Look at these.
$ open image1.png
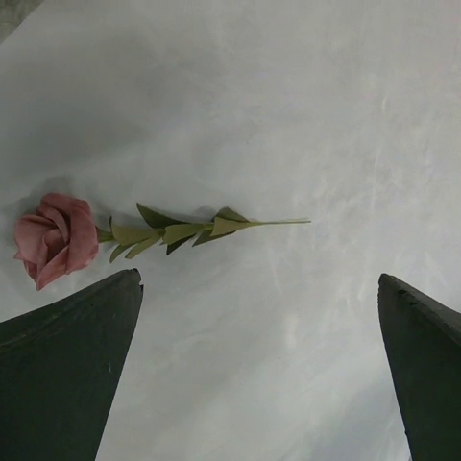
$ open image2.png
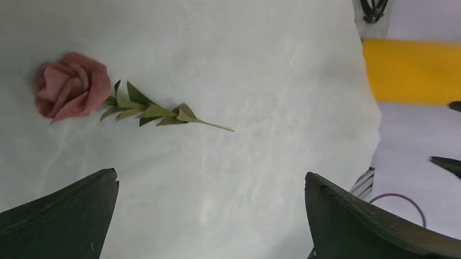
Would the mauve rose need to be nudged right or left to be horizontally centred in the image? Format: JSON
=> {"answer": "right"}
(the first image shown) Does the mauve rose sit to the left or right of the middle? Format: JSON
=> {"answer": "left"}
